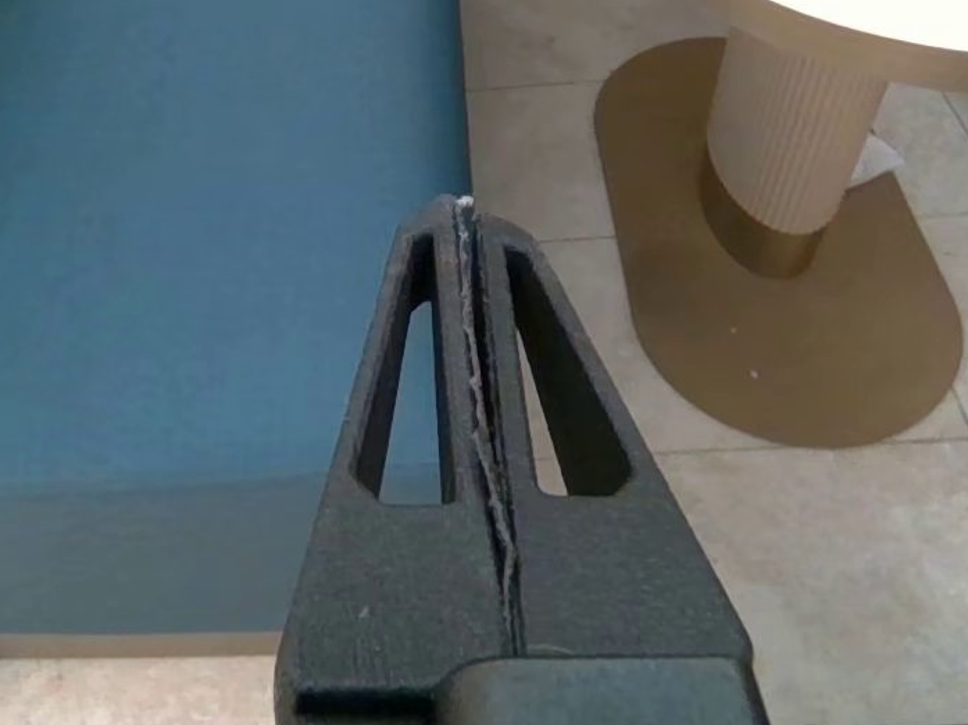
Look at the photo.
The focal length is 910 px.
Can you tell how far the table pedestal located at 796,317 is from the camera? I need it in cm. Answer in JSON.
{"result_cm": 113}
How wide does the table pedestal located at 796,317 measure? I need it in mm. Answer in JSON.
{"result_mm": 399}
